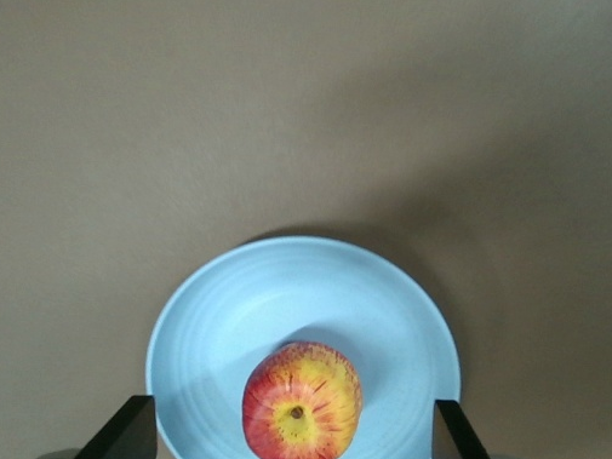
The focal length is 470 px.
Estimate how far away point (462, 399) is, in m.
0.320
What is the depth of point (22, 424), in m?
0.340
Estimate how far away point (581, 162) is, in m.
0.280
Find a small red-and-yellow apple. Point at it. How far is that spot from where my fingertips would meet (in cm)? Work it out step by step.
Where the fingertips would meet: at (295, 427), depth: about 16.4 cm
Small red-and-yellow apple: at (303, 390), depth: about 25.6 cm
Ahead = object depth - fingertip depth = 25.6 - 16.4 = 9.2 cm
Right of the fingertips: about -0.1 cm
Down from the fingertips: about 1.4 cm
Total distance = sqrt(ahead^2 + right^2 + down^2) = sqrt(9.2^2 + (-0.1)^2 + 1.4^2) = 9.3 cm
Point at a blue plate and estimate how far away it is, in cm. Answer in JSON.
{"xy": [274, 292], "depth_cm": 29.8}
